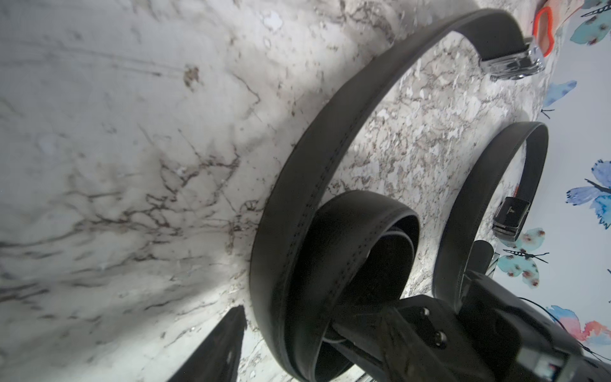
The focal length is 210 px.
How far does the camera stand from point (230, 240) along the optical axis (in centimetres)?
10.5

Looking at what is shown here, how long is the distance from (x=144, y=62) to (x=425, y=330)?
7.02 inches

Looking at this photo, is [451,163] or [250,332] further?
[451,163]

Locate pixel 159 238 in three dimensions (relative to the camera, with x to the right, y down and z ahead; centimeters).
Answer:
(-6.0, 1.7, 8.6)

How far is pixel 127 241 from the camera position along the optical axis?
7.9 cm

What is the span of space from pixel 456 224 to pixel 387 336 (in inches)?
9.78

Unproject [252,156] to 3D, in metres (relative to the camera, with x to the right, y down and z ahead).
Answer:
(-0.027, -0.017, 0.101)

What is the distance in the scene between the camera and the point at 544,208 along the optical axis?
0.554m

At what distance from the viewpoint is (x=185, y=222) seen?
0.090m

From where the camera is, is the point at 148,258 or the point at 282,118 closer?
the point at 148,258

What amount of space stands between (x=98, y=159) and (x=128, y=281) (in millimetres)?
44

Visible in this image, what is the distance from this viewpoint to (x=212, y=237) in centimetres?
9.9

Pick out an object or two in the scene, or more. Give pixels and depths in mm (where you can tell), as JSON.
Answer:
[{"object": "silver-buckled belt", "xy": [330, 142]}, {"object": "dark buckle", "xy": [511, 216], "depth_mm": 460}]

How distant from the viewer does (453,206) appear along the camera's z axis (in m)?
0.286

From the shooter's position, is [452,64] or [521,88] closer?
[452,64]

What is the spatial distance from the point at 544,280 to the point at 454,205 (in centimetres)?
55.2

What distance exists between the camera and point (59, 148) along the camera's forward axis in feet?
0.211

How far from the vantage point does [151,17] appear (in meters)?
0.070
